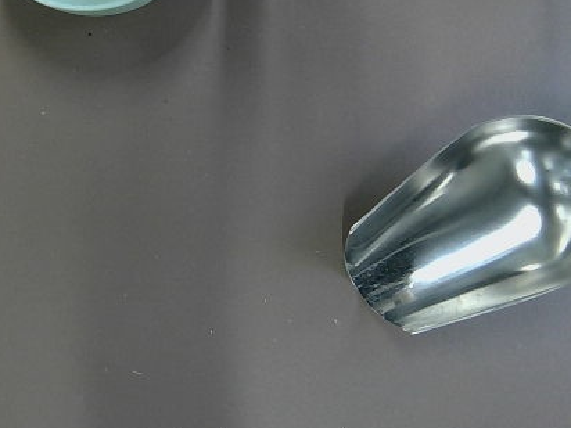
1. Tell me how far it is between the surface at (x=334, y=360) and the surface at (x=293, y=263).
6.2 centimeters
2. What is the true 3D distance from the surface at (x=92, y=75) to the surface at (x=275, y=323)?
19.2 centimeters
3. What distance separates the surface at (x=293, y=263) from the camera?
39.5 centimeters
4. Need depth of the surface at (x=437, y=359) from the camera.
39.6 centimeters
5. From the camera, how far is the surface at (x=334, y=360)?
39.4 centimeters
